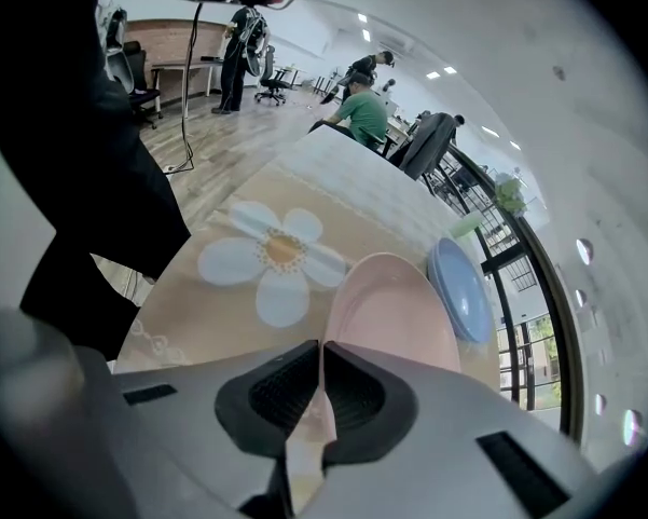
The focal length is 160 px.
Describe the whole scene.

A gripper with black fingertips reaches over a table covered with a flower-patterned cloth, where a pink plate and blue dishware sit. Behind the table is a bright, open office-like room with several people, desks and chairs. Large dark-framed windows run along the right side.

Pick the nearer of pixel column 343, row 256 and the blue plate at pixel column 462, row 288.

Pixel column 343, row 256.

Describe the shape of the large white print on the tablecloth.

It is shaped like a flower, with rounded petals spreading out from a round center.

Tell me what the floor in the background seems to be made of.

The floor appears to be made of wood or wood-look planks.

